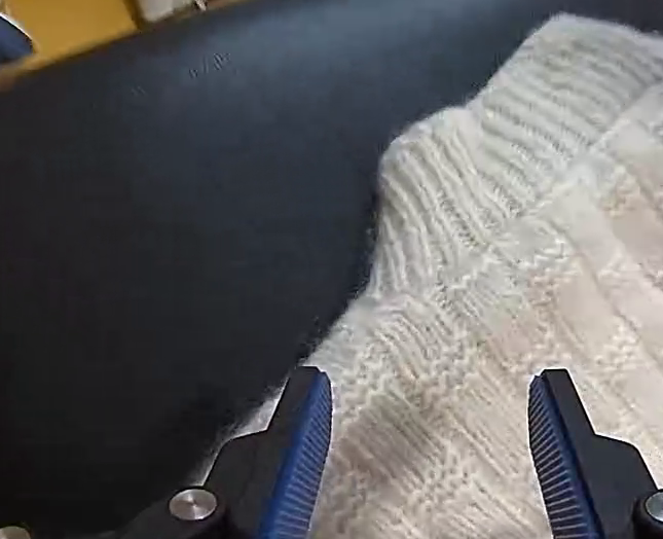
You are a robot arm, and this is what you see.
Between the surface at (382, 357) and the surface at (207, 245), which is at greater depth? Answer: That would be the surface at (207, 245).
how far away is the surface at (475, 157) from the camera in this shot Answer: Its depth is about 200 millimetres.
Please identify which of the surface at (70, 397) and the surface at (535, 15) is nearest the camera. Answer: I'd say the surface at (70, 397).
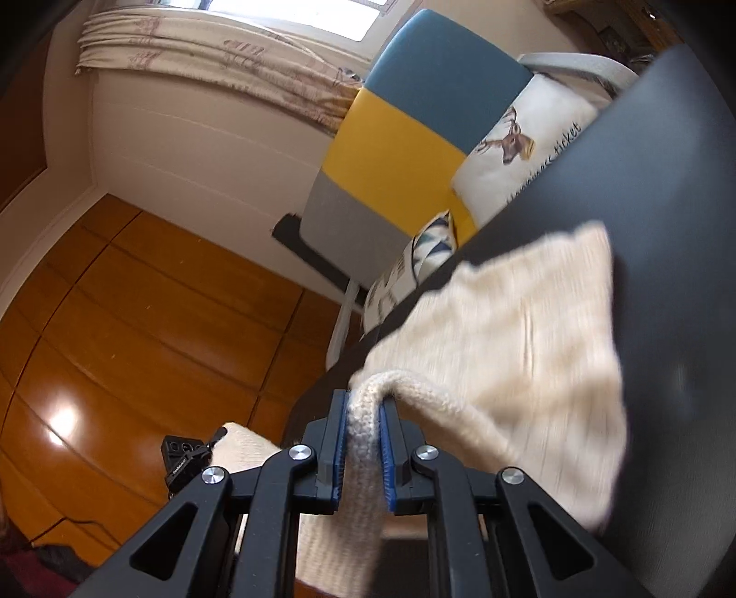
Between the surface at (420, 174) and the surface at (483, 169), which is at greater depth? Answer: That would be the surface at (420, 174).
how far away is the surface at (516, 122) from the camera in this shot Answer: Its depth is about 481 millimetres.
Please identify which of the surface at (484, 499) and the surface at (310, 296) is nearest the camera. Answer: I'd say the surface at (484, 499).
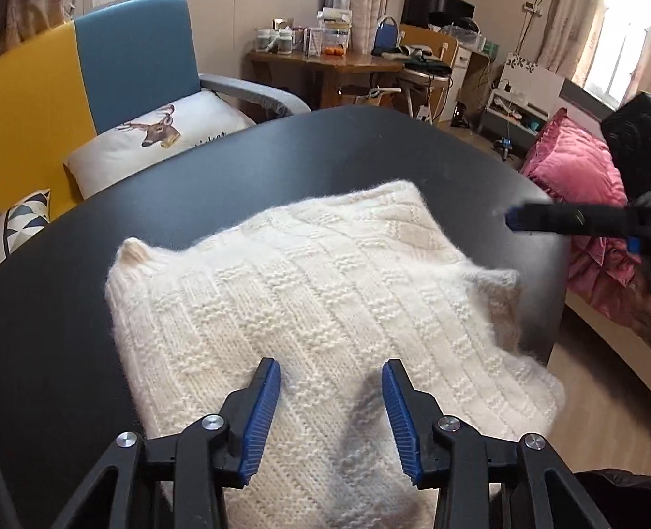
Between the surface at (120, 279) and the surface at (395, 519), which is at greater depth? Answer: That would be the surface at (120, 279).
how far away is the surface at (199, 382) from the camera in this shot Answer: Its depth is about 117 millimetres.
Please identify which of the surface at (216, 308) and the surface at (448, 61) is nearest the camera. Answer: I'd say the surface at (216, 308).
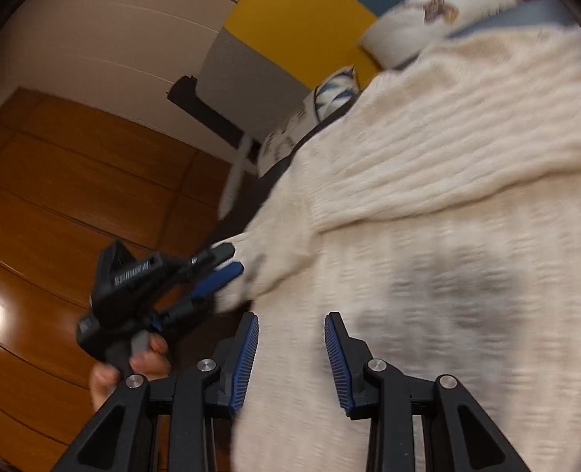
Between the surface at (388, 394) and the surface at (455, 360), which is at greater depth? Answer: That would be the surface at (455, 360).
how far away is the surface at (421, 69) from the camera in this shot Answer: Its depth is about 183 millimetres.
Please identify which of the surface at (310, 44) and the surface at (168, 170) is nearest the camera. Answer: I'd say the surface at (310, 44).
